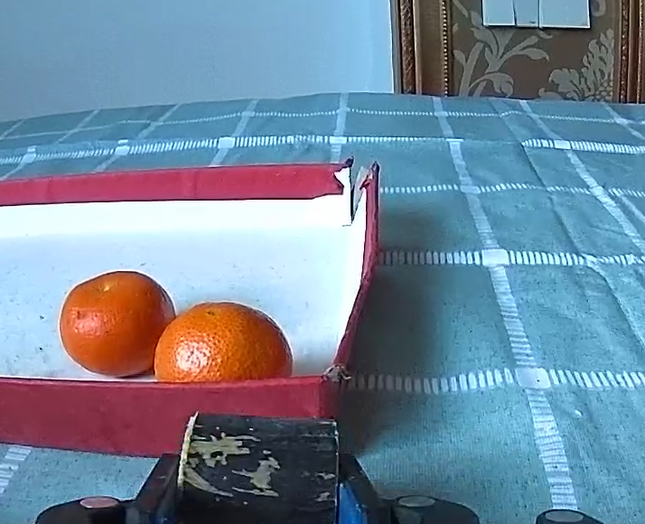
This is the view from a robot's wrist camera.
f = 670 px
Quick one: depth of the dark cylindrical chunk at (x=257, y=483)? 11.8 cm
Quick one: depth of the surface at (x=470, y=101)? 65.7 cm
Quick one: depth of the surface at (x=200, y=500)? 11.5 cm
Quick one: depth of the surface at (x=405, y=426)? 22.2 cm
